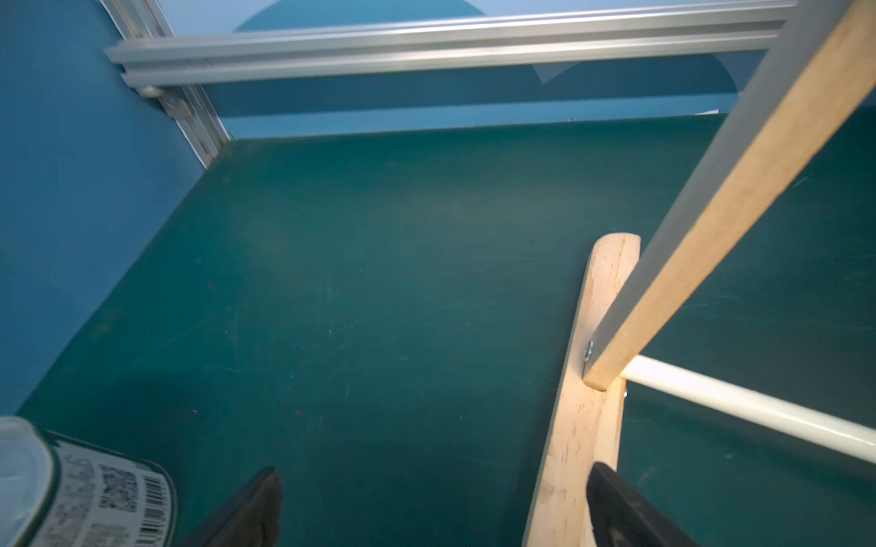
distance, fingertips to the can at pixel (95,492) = 13.3 centimeters
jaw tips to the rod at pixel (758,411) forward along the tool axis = 3.4 centimeters
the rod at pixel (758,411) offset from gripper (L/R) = right by 14.2 centimeters
